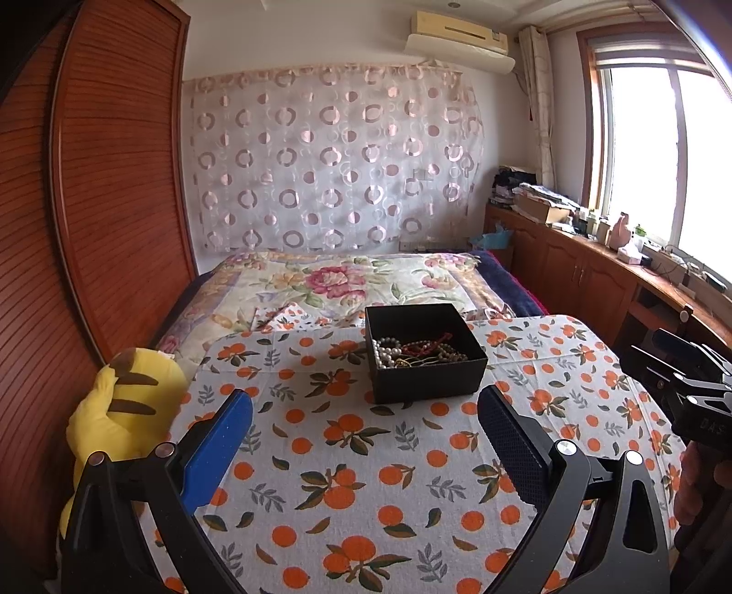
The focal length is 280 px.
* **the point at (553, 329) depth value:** 0.4 m
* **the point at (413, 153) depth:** 1.9 m
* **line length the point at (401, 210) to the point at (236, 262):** 1.3 m
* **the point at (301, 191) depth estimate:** 1.9 m
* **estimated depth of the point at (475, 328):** 0.4 m
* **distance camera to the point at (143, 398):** 0.4 m
